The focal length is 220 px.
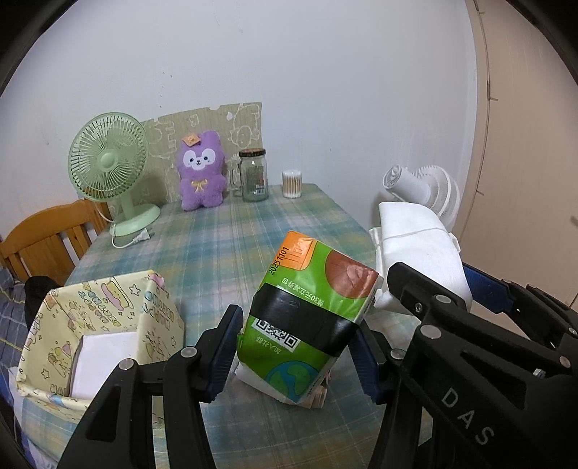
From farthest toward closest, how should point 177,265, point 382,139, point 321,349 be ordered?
point 382,139, point 177,265, point 321,349

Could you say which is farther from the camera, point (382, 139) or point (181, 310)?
point (382, 139)

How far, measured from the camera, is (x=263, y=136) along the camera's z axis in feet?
1.998

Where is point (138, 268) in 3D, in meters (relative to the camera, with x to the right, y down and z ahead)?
(-0.298, 0.031, 0.360)

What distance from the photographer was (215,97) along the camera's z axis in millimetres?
499

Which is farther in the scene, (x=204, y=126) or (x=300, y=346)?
(x=204, y=126)

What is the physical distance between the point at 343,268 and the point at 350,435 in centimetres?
17.6

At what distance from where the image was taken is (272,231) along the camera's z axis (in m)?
0.461

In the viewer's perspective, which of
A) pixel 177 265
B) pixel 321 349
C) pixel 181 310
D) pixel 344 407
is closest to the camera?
pixel 321 349

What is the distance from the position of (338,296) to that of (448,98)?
3.704 ft

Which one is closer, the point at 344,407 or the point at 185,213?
the point at 344,407

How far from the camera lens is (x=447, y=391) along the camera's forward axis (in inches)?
1.51

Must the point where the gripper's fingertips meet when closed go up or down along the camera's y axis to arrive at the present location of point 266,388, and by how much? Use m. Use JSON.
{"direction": "down", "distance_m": 0.101}

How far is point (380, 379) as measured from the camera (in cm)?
6.6

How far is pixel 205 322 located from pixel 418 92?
1018 mm

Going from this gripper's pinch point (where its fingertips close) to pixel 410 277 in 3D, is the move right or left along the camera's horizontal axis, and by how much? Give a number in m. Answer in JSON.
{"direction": "right", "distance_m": 0.061}

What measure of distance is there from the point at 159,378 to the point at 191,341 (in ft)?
0.682

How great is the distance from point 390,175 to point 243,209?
1.598 ft

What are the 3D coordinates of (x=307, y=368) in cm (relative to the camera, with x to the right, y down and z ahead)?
(0.8, 5.3, 9.1)

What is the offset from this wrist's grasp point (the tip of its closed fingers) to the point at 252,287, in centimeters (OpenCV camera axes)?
(-5.7, 1.8, 19.6)

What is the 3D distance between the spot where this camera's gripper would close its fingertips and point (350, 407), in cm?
14.4

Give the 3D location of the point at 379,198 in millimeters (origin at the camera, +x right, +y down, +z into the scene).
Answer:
(360, -221, 845)

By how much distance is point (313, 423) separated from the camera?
0.167 meters

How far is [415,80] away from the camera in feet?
1.875

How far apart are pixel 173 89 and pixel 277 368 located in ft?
2.332

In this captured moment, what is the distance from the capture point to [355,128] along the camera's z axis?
657 mm

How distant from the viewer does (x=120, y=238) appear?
17.99 inches
